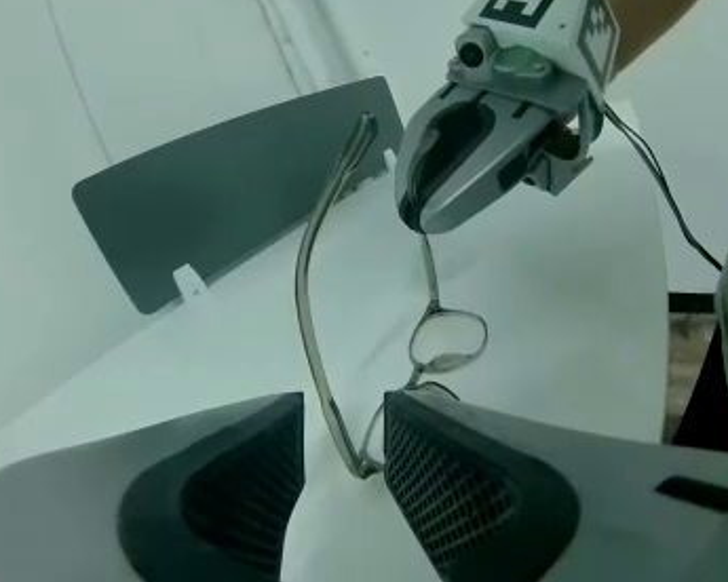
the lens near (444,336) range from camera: 9 inches.
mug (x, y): Not in frame.
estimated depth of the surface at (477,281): 11 inches.
